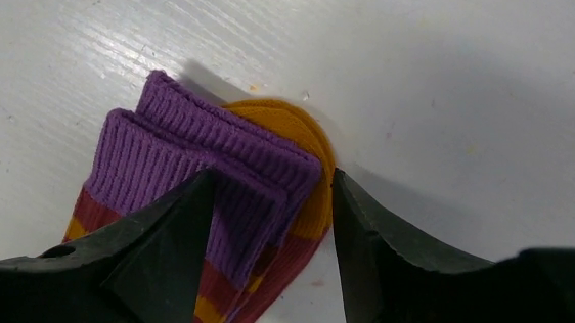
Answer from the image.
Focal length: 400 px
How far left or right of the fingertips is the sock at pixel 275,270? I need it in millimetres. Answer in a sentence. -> The lateral move that lines the hand up with the sock at pixel 275,270 is 1 mm to the right.
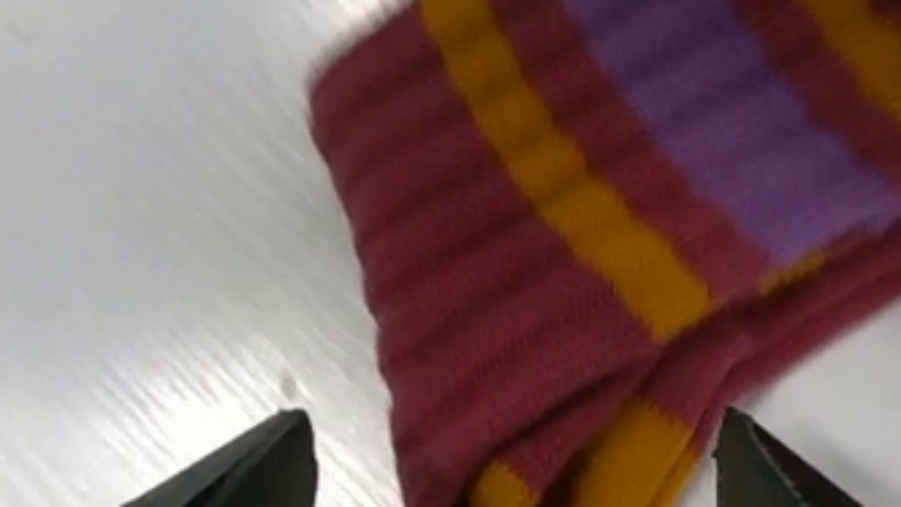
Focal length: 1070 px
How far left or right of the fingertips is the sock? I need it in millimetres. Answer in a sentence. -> The lateral move that lines the hand up with the sock is 25 mm to the right.
